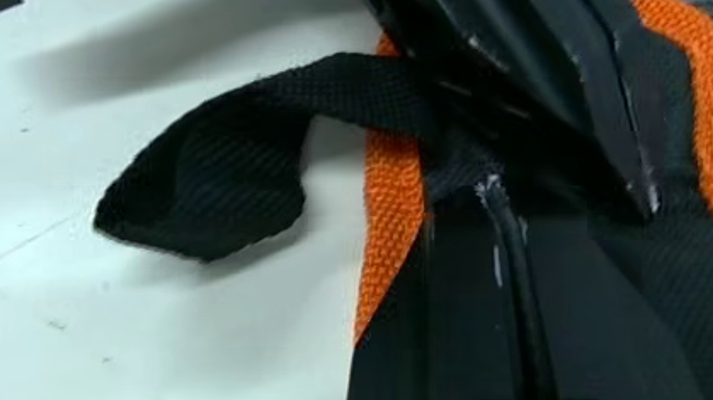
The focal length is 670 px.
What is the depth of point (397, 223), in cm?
10.1
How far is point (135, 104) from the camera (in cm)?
11.1
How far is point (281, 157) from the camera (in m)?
0.105
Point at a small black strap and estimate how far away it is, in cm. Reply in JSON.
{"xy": [220, 176], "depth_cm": 9.9}
